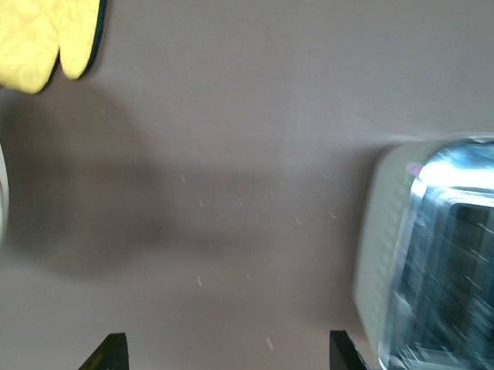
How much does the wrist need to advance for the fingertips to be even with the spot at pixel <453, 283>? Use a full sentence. In the gripper's forward direction, the gap from the tips to the spot at pixel <453, 283> measures 0.140 meters.
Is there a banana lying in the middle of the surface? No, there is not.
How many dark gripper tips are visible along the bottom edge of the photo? Two
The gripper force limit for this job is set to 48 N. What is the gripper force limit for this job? 48 N
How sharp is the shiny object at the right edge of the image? It appears blurred, with streaked reflections across its surface.
